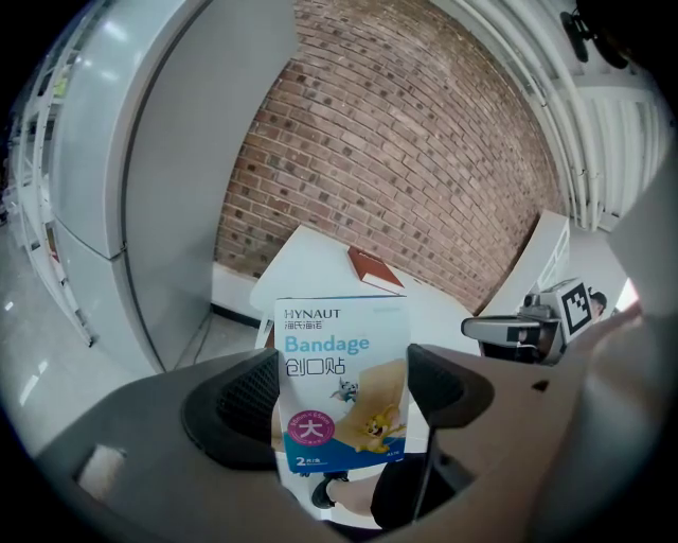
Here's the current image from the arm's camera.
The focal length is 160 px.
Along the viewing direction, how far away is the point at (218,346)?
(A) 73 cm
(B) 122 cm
(A) 73 cm
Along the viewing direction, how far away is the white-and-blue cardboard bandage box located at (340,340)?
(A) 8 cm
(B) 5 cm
(A) 8 cm
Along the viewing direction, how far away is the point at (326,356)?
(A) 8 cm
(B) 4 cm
(A) 8 cm
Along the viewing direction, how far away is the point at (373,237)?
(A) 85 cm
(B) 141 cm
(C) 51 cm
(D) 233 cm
(A) 85 cm
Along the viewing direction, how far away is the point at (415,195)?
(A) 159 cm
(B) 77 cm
(B) 77 cm
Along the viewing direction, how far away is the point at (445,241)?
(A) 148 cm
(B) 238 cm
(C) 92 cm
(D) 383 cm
(C) 92 cm
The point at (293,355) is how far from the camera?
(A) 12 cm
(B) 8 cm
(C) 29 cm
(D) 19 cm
(B) 8 cm
